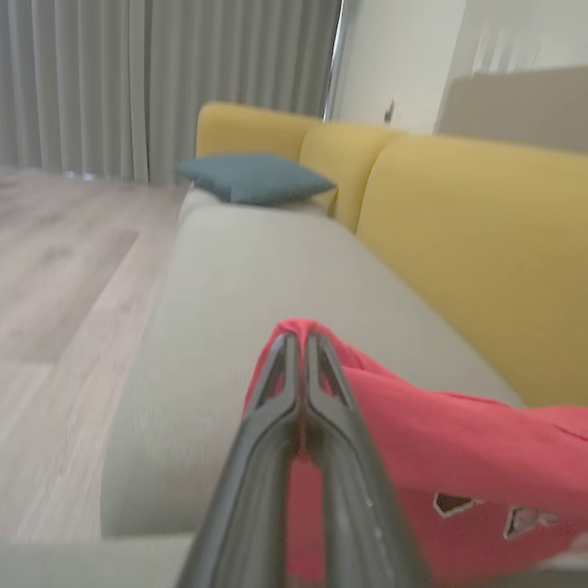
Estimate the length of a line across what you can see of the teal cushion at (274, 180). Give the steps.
Real size ≈ 62.2 cm
Endpoints: (178, 172), (335, 186)
Apparent size = √((335 − 178)² + (186 − 172)²) = 158 px
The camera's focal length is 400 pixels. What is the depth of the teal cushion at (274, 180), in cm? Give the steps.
Distance from the camera = focal length × real size / apparent size = 400 × 62.2 / 158 = 157.5 cm
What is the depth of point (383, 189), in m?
1.254
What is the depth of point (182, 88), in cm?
306.9
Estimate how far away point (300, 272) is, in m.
0.832
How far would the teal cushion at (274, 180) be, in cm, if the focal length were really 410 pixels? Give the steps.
Distance from the camera = focal length × real size / apparent size = 410 × 62.2 / 158 = 161.4 cm
